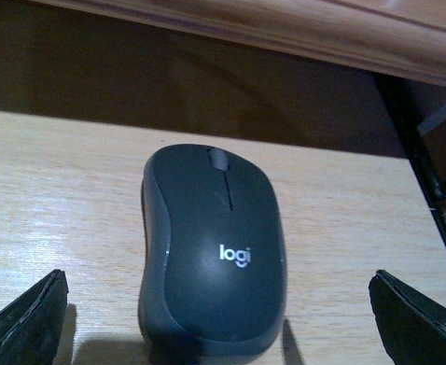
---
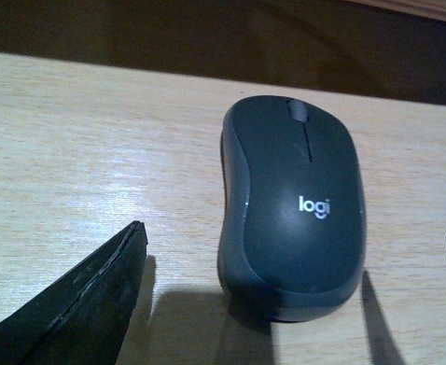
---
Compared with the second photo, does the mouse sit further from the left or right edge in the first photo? Right
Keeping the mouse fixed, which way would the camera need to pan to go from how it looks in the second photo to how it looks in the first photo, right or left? Right
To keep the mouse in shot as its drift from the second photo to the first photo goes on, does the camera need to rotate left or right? Left
